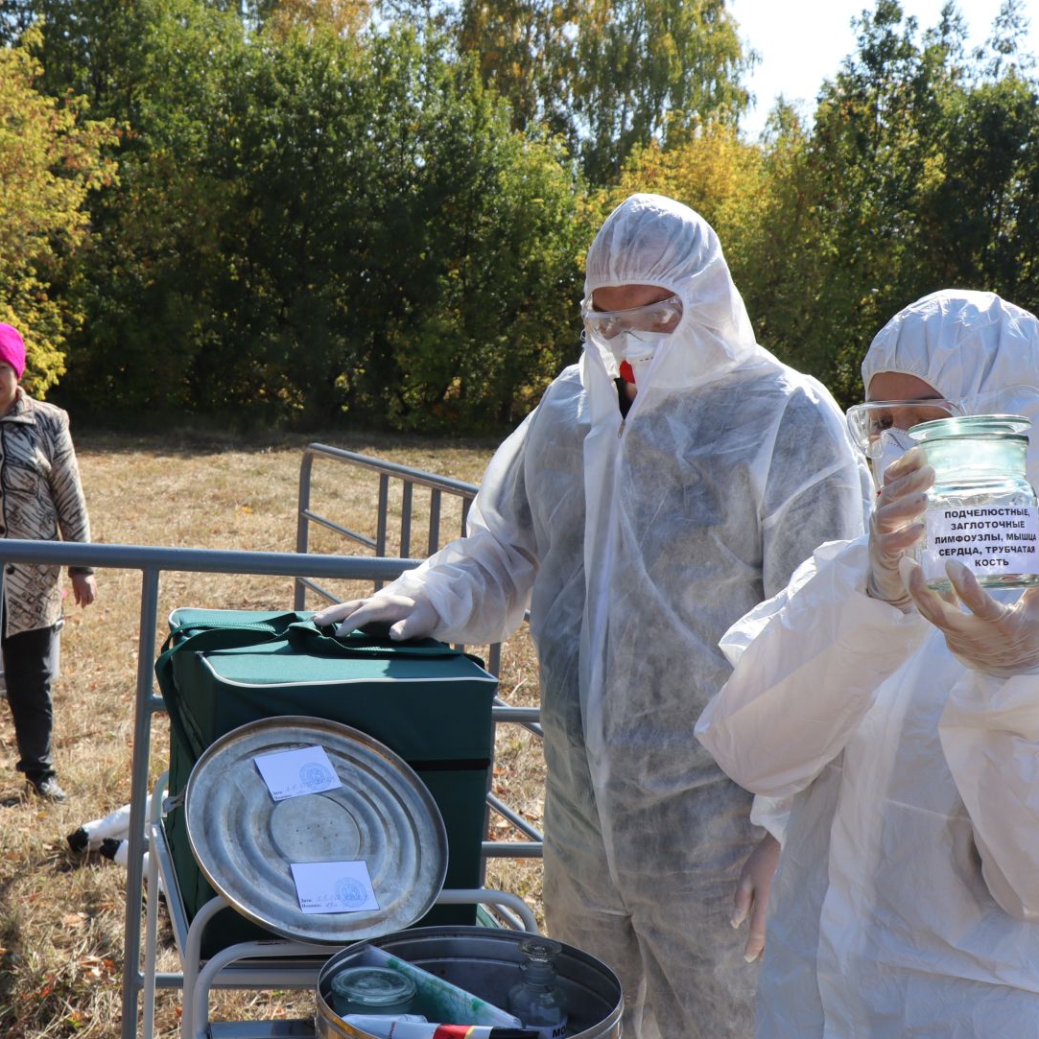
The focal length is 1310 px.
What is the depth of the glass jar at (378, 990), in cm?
159.3
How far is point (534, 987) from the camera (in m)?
1.70
